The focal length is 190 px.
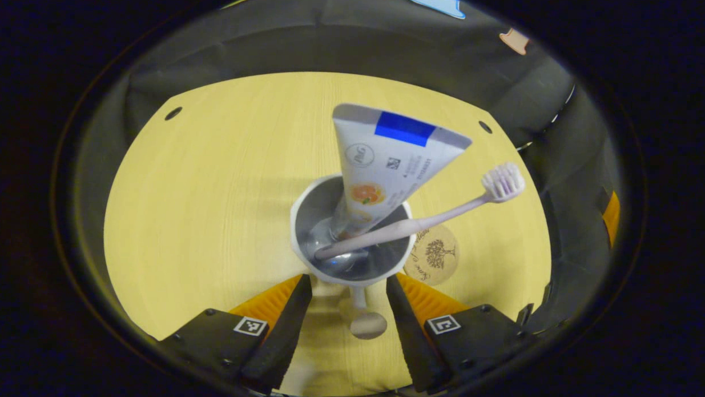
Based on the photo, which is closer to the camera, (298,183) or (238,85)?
(298,183)

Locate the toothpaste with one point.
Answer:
(383,162)

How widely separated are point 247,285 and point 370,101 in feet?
1.459

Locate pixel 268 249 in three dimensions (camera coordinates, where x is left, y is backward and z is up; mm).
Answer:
(102, -196, -70)

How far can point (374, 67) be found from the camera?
15.18 inches

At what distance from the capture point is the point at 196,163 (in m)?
0.221

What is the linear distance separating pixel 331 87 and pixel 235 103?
23.3 cm

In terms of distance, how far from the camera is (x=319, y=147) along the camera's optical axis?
272 millimetres

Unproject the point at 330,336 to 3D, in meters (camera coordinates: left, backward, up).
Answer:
(0.026, -0.161, -0.190)

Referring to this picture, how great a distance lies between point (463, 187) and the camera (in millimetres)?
295

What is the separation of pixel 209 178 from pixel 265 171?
9.7 cm

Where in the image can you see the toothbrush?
[428,220]

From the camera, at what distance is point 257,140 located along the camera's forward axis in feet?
0.850

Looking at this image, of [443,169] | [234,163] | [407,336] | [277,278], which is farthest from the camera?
[443,169]

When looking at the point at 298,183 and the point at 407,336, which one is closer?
the point at 407,336

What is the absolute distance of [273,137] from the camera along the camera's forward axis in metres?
0.266

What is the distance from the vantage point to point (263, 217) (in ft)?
0.692

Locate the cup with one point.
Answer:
(303, 234)

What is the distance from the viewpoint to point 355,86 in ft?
1.248

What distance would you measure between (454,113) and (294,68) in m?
0.485
